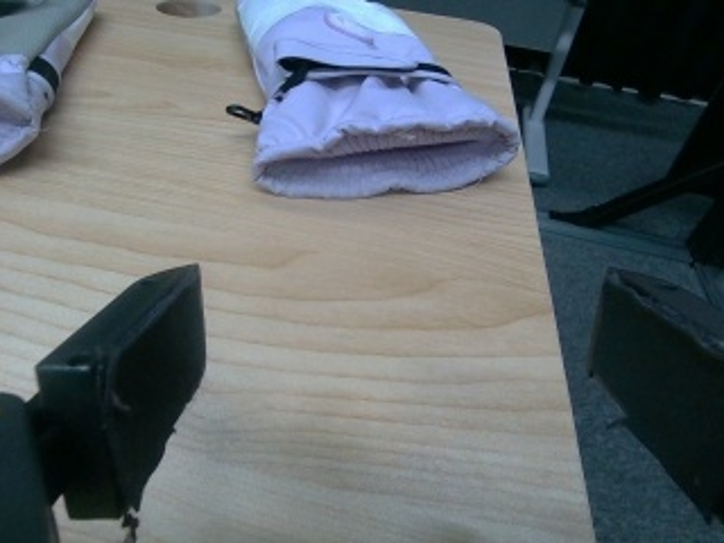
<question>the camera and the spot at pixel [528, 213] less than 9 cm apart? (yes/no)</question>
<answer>No</answer>
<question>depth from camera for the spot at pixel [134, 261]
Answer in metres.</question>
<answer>0.172 m</answer>
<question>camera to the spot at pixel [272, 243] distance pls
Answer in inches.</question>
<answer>7.4 in</answer>
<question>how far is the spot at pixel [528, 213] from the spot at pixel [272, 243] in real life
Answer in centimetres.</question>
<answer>11.6 cm</answer>
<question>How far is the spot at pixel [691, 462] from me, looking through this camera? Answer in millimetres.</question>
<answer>71 mm</answer>
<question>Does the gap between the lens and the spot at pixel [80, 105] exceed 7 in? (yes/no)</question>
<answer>Yes</answer>
